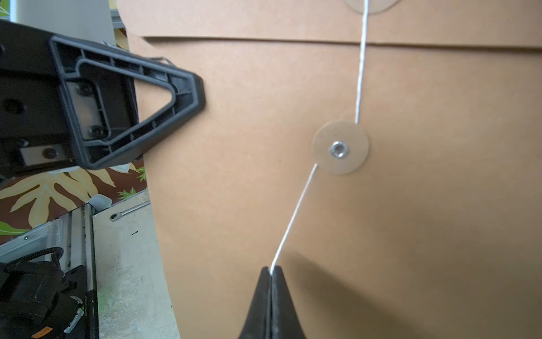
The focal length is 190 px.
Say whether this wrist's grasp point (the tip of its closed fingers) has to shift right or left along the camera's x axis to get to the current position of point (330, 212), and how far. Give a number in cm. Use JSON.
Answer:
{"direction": "right", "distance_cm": 2.9}

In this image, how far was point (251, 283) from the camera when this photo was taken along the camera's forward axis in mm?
129

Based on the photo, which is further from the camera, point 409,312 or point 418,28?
point 409,312

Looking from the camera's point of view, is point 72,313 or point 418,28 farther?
point 72,313

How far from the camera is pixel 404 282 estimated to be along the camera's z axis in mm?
92

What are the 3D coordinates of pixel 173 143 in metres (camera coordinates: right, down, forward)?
(-0.057, -0.014, 0.113)

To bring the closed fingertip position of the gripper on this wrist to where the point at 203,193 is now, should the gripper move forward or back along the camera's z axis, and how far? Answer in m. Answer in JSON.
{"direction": "forward", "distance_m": 0.022}

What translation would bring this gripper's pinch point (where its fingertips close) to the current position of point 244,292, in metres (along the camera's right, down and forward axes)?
(-0.018, 0.031, 0.039)

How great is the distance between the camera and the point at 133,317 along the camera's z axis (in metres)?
0.371

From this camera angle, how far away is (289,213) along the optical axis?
101mm

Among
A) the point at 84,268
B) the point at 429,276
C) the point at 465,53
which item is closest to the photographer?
the point at 465,53

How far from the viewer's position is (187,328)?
179mm

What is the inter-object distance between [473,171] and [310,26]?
7.9cm

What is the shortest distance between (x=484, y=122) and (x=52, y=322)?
0.575 m

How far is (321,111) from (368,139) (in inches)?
0.86

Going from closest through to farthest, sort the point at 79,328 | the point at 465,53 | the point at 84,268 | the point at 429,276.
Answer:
the point at 465,53, the point at 429,276, the point at 79,328, the point at 84,268

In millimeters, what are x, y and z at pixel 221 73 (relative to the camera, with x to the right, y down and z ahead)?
(-23, -43, 91)

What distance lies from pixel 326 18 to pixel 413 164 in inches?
2.44

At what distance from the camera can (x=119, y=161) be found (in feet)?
0.384

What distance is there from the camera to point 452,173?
7.2 cm

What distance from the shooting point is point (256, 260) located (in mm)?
121

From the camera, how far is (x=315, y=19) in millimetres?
71

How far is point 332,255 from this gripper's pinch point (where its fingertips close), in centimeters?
3.3

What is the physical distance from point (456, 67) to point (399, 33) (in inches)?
0.83

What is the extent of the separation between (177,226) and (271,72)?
0.115 m

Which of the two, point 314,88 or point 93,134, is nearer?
point 314,88

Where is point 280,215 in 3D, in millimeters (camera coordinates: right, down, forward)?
(6, 24, 104)
